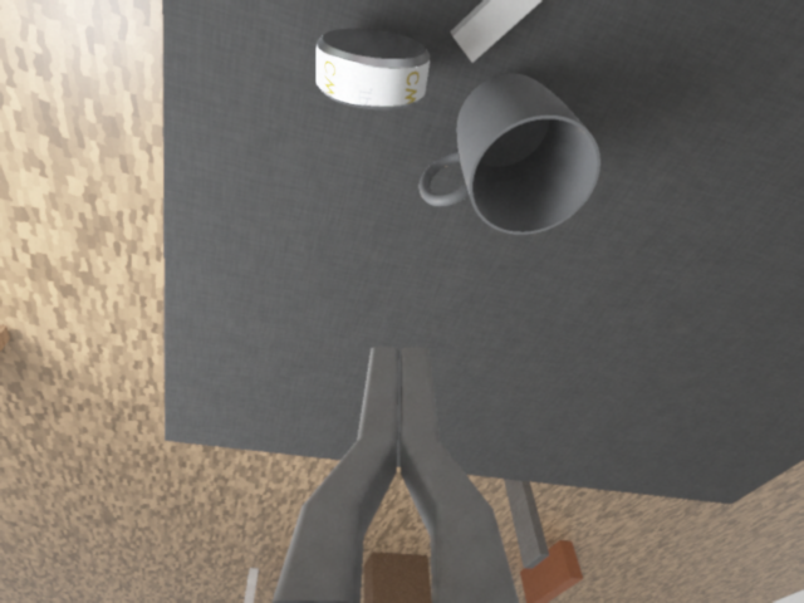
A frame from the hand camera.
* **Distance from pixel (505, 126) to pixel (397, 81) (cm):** 8.3
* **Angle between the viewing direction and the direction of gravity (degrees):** 42
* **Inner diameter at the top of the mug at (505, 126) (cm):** 9.5
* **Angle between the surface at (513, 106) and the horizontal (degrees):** 89
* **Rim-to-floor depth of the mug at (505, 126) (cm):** 10.6
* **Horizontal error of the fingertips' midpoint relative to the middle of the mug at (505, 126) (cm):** 13.5
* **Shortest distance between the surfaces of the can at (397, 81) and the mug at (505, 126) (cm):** 4.2
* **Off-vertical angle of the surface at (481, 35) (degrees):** 90
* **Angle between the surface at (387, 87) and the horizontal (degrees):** 14
